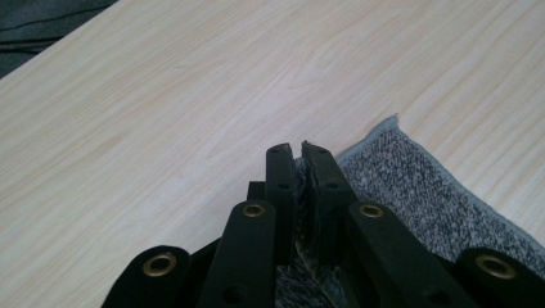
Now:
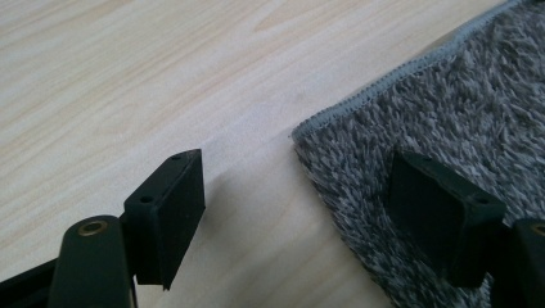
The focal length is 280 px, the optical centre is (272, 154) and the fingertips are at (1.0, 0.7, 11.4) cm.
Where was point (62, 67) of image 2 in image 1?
[75, 202]
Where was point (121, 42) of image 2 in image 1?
[115, 177]
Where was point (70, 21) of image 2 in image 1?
[77, 163]
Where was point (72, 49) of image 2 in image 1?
[81, 186]
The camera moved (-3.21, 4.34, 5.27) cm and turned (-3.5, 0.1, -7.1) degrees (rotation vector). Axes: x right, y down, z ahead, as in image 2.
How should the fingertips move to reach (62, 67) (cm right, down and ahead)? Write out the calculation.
Same point in image 1: (75, 202)
Lens distortion: small
Corrected for the turn = (75, 202) rotated by (3.5, -0.1, 7.1) degrees = (72, 160)
Disparity in y = 160 - 67 = 93 px
Pixels from centre = 160 - 154 = 6 px
Depth = (focal length * move down - pixels from centre * move ahead) / disparity = (280 * 4.34 - 6 * 5.27) / 93 = (1215.2 - 31.62) / 93 = 1183.58 / 93 = 12.7 cm
Right of the camera = (x - centre x) * depth / focal length = (62 - 272) * 12.7 / 280 = -9.5 cm
Down from the camera = (y - centre y) * depth / focal length = (67 - 154) * 12.7 / 280 = -3.9 cm
From the fingertips = (right, down, depth) - fingertips = (-9.5, -3.9, 12.7) - (1.0, 0.7, 11.4) = (-10.5, -4.6, 1.3) cm
Between the fingers? no
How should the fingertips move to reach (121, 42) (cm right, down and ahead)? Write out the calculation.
Same point in image 1: (115, 177)
Lens distortion: small
Corrected for the turn = (115, 177) rotated by (3.5, -0.1, 7.1) degrees = (114, 140)
Disparity in y = 140 - 42 = 98 px
Pixels from centre = 140 - 154 = -14 px
Depth = (focal length * move down - pixels from centre * move ahead) / disparity = (280 * 4.34 - (-14) * 5.27) / 98 = (1215.2 - (-73.78)) / 98 = 1288.98 / 98 = 13.2 cm
Right of the camera = (x - centre x) * depth / focal length = (121 - 272) * 13.2 / 280 = -7.1 cm
Down from the camera = (y - centre y) * depth / focal length = (42 - 154) * 13.2 / 280 = -5.3 cm
From the fingertips = (right, down, depth) - fingertips = (-7.1, -5.3, 13.2) - (1.0, 0.7, 11.4) = (-8.1, -6.0, 1.8) cm
Between the fingers? no
